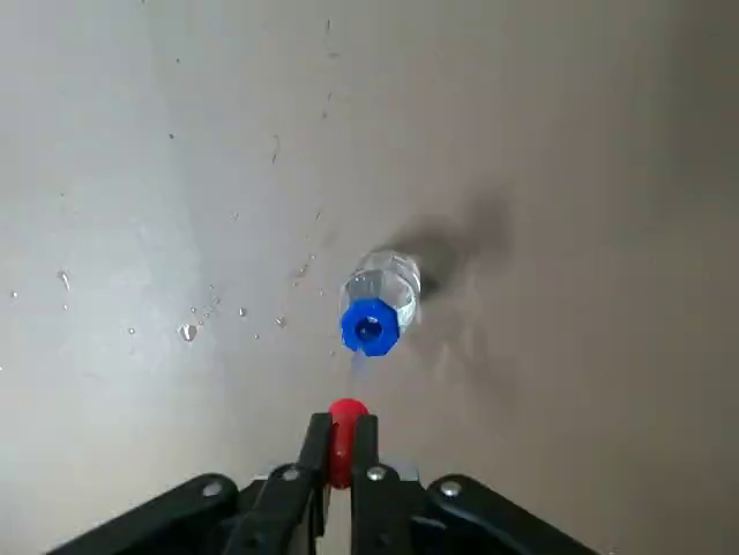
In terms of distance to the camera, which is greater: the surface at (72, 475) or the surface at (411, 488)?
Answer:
I think the surface at (72, 475).
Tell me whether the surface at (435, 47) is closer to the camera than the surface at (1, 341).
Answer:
Yes.
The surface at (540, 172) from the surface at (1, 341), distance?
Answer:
Roughly 50.9 cm.
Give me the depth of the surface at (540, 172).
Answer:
The depth is 32.9 cm.
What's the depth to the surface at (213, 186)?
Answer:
Maybe 36.0 cm.
